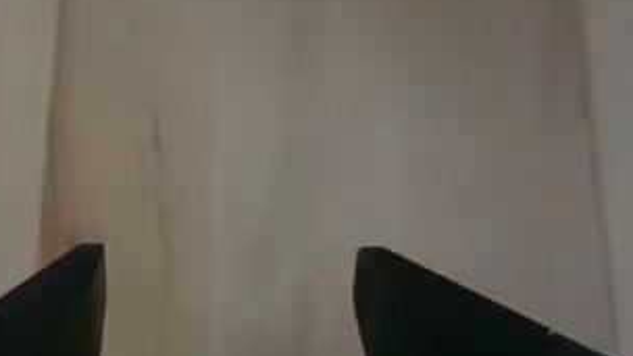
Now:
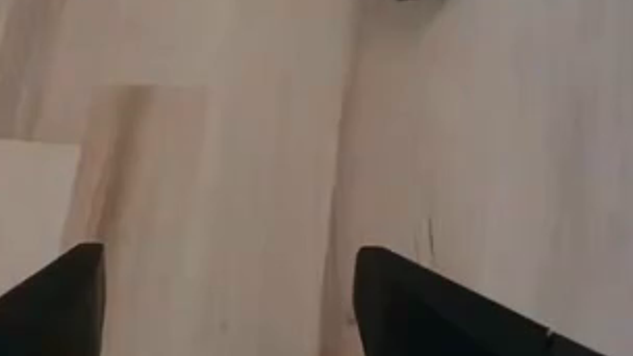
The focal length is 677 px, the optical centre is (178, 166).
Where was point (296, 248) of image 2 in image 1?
[11, 171]
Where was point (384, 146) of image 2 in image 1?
[105, 43]
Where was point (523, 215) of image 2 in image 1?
[254, 104]
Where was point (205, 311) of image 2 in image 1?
out of view
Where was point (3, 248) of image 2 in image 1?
out of view
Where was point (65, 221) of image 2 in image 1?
out of view
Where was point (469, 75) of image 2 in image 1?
out of view
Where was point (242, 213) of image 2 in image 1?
out of view
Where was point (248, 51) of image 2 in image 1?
out of view
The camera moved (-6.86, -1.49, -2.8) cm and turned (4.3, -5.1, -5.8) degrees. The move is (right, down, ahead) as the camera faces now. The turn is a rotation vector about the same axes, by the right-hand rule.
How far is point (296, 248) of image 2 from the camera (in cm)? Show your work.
Same point in image 1: (11, 171)
Lens distortion: small
Without the rotation = (11, 171) rotated by (-4.3, 5.1, 5.8) degrees = (71, 208)
Parallax in x = 71 − 296 = -225 px
Pixels from centre = 71 − 178 = -107 px
Depth = (focal length × move right − pixels from centre × move ahead) ÷ parallax = (677 × (-6.86) − (-107) × (-2.8)) ÷ (-225) = (-4644.22 − 299.6) ÷ (-225) = -4943.82 ÷ (-225) = 22.0 cm
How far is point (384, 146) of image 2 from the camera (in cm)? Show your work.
Same point in image 1: (105, 43)
Lens distortion: small
Without the rotation = (105, 43) rotated by (-4.3, 5.1, 5.8) degrees = (176, 92)
Parallax in x = 176 − 384 = -208 px
Pixels from centre = 176 − 178 = -2 px
Depth = (focal length × move right − pixels from centre × move ahead) ÷ parallax = (677 × (-6.86) − (-2) × (-2.8)) ÷ (-208) = (-4644.22 − 5.6) ÷ (-208) = -4649.82 ÷ (-208) = 22.4 cm
